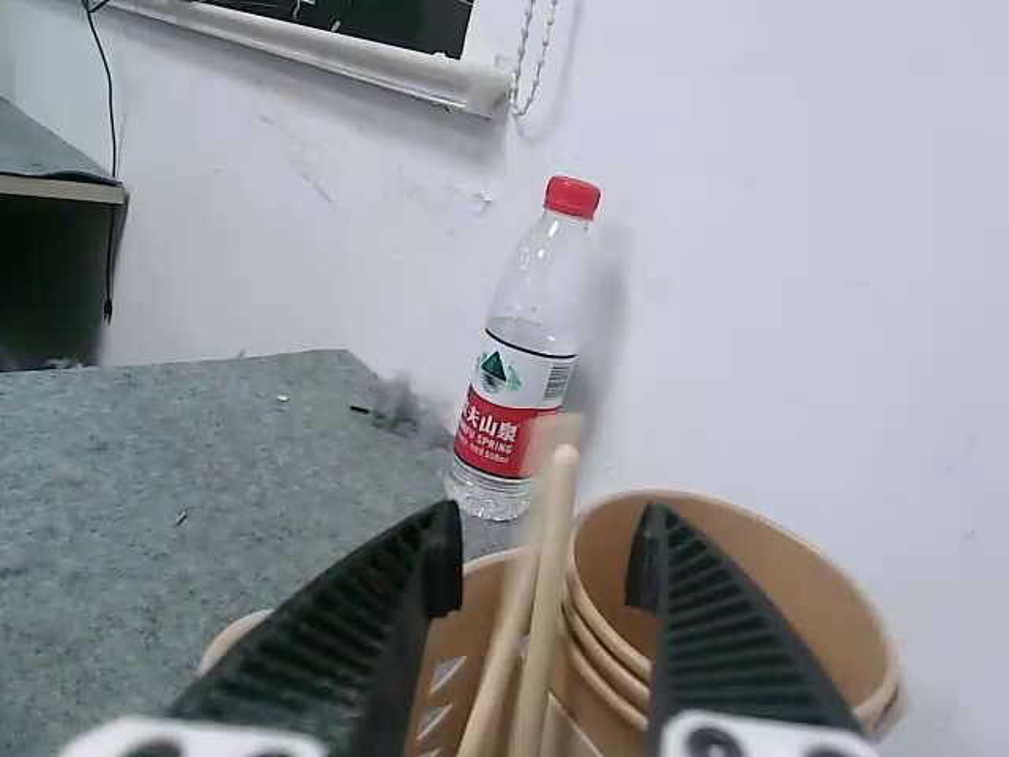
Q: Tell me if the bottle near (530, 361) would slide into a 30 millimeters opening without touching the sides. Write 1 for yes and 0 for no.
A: 0
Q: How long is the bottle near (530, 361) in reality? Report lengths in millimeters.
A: 214 millimeters
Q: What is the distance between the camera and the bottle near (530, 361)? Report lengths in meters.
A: 0.419 meters
